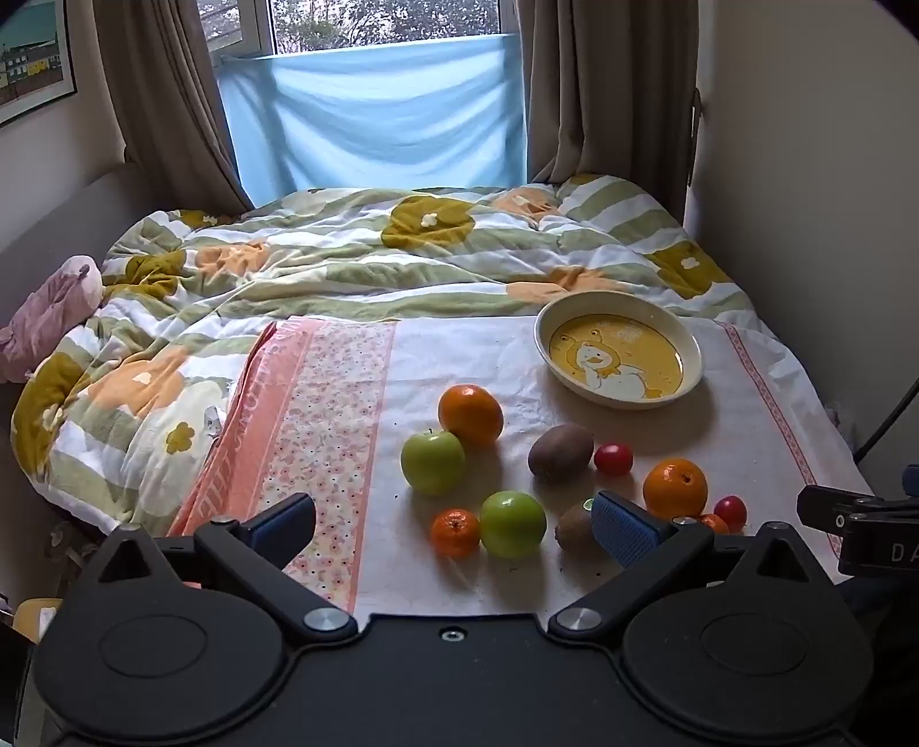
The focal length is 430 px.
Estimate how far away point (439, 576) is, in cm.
31.6
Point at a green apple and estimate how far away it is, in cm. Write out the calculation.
Pixel: (512, 520)
Opposite edges: (479, 524), (546, 524)
Size in pixels = 546 − 479 = 67 px
Physical size ≈ 4.9 cm
Depth = focal length × physical size / size in pixels = 430 × 4.9 / 67 = 31.4 cm
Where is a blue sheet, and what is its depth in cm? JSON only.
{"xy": [409, 115], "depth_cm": 134.8}
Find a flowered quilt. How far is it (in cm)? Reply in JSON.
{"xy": [116, 424], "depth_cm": 66.6}
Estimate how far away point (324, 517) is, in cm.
35.9
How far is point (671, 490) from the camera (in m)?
0.305
